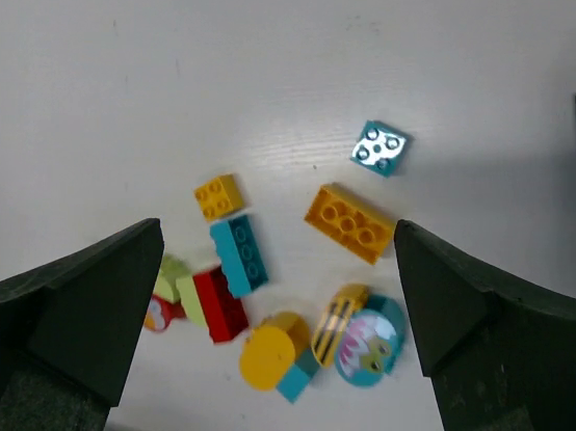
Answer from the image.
Q1. How much farther forward along the tool axis is the orange brick at pixel (346, 223) than the fingertips?
1) 0.092 metres
2) 0.056 metres
A1. 1) 0.092 metres

Q2. How far should the hand move laterally to line up with the orange brick at pixel (346, 223)?
1) 0.046 metres to the right
2) 0.046 metres to the left
A2. 1) 0.046 metres to the right

